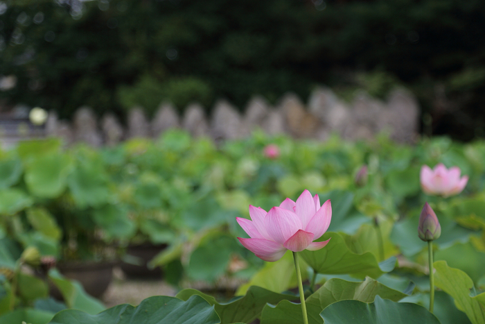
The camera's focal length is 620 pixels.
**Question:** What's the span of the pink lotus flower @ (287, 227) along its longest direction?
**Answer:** 19 cm

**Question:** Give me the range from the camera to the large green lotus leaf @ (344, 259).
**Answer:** 135 cm

